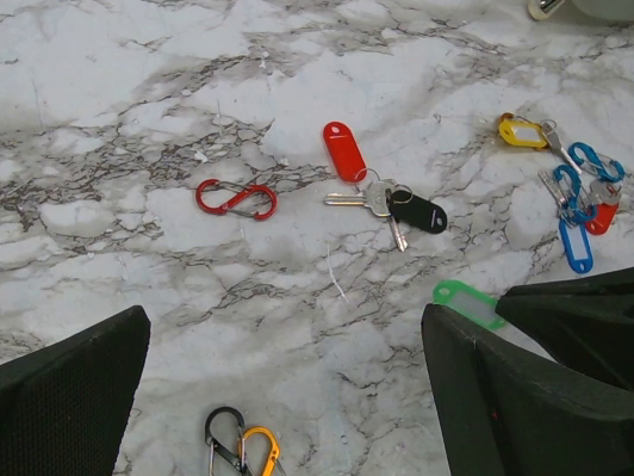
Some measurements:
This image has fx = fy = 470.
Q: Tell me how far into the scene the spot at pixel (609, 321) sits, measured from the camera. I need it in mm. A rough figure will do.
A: 205
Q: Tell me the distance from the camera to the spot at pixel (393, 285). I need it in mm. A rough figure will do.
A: 316
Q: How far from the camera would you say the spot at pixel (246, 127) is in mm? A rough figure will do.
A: 319
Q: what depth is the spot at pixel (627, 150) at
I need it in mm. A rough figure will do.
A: 419
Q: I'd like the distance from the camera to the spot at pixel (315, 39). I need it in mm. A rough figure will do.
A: 356
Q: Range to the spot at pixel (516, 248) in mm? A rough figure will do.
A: 354
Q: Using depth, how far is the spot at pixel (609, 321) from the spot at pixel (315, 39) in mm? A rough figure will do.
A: 272
